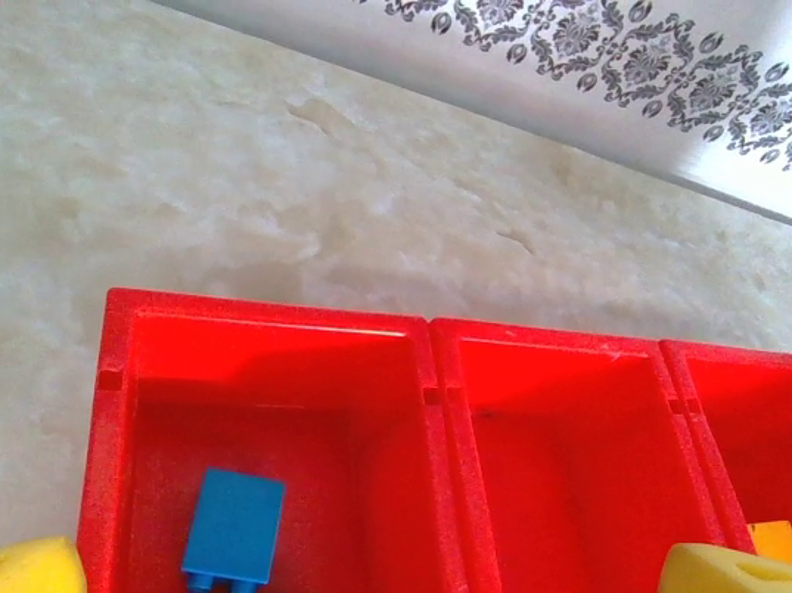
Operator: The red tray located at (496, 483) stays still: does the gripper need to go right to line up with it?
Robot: Yes.
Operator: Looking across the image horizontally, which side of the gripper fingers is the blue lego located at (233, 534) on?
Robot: Left.
